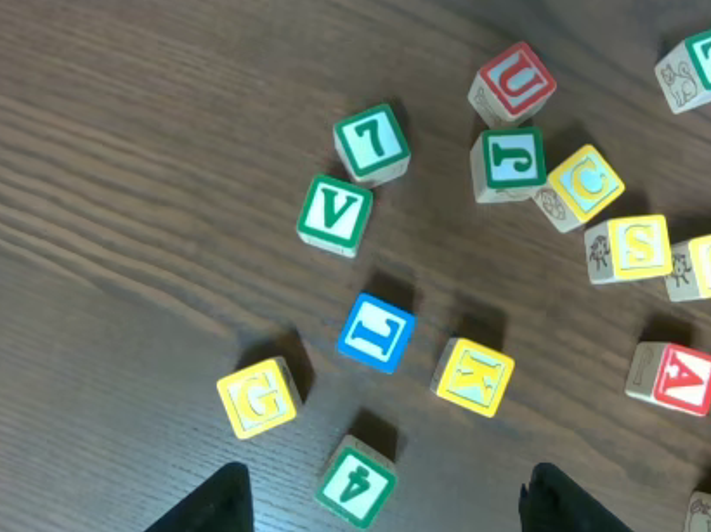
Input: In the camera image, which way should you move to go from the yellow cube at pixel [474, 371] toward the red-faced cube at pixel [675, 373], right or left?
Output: right
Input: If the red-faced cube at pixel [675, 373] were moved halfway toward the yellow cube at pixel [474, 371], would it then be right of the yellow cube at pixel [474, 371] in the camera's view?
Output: yes
